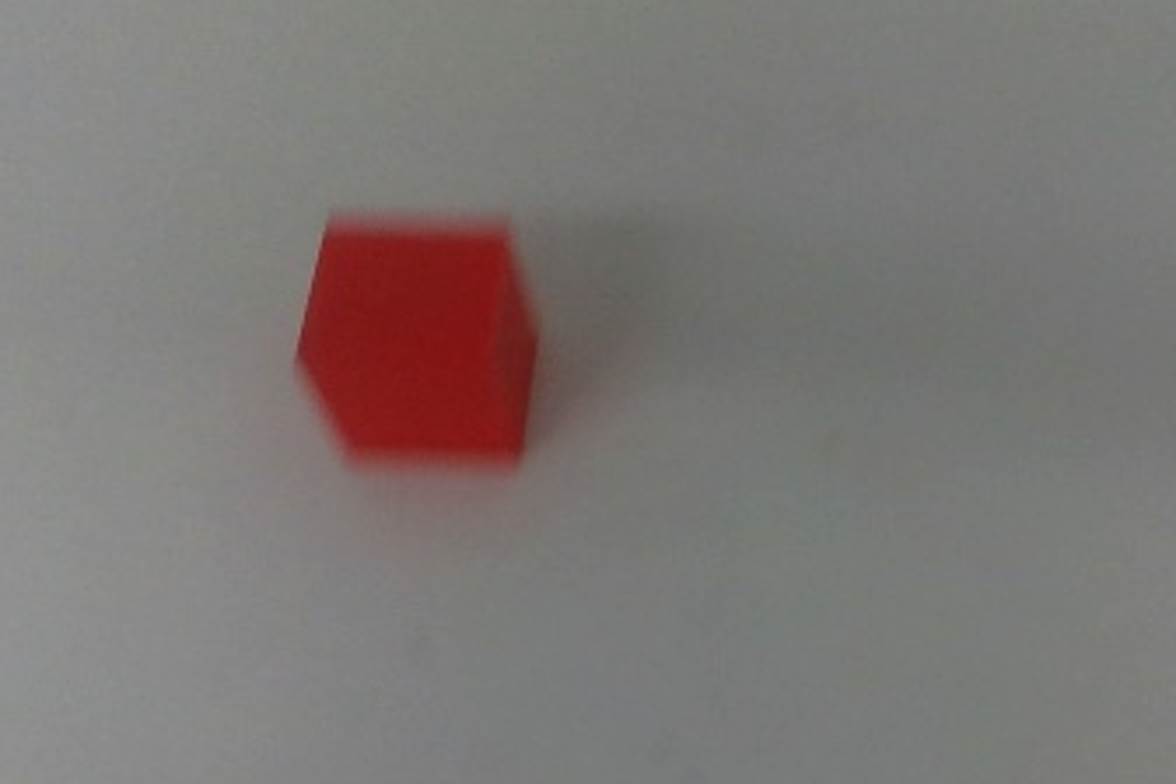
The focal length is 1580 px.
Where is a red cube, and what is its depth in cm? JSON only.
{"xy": [418, 344], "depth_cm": 41.7}
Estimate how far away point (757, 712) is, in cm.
41.3
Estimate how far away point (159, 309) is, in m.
0.49
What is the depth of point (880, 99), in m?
0.52
